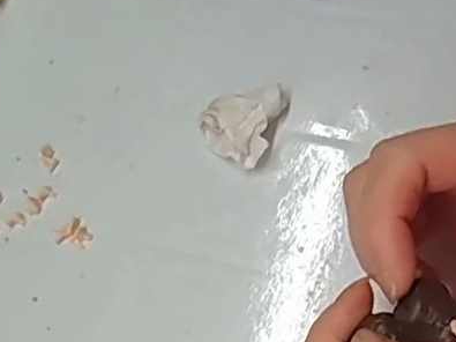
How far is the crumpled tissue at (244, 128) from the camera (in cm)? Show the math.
Edges: (200, 116), (284, 115)
True size ≈ 3.9 cm
Size in pixels = √((284 - 200)² + (116 - 115)²) = 84 px
Focal length ≈ 690 px
Distance from the camera = focal length · true size / size in pixels = 690 · 3.9 / 84 = 32.0 cm
